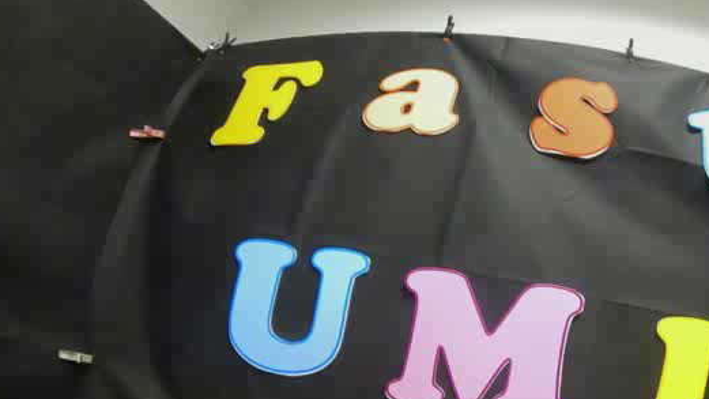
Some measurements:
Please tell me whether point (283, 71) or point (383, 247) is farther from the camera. point (283, 71)
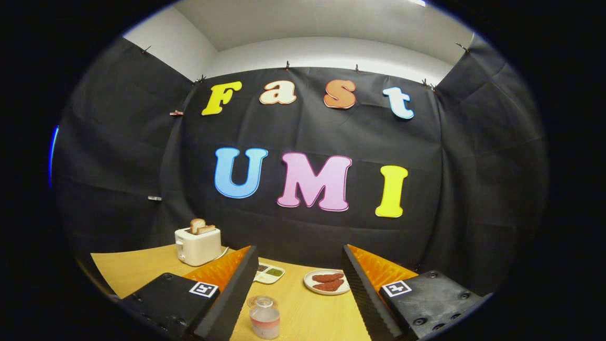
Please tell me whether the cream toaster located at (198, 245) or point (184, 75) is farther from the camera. point (184, 75)
